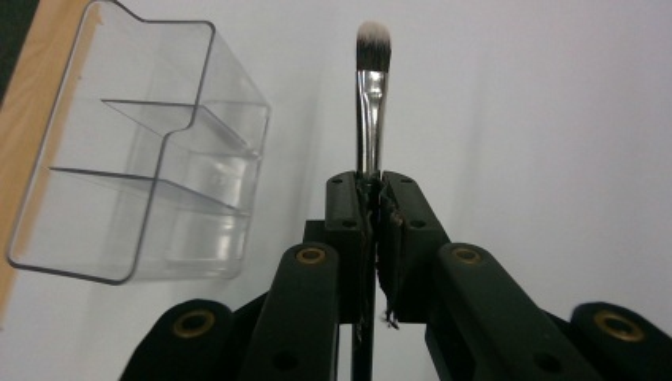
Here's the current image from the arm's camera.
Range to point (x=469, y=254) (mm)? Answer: 72
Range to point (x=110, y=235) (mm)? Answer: 183
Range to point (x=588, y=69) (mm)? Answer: 228
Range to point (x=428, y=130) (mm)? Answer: 234
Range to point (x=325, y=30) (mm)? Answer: 264
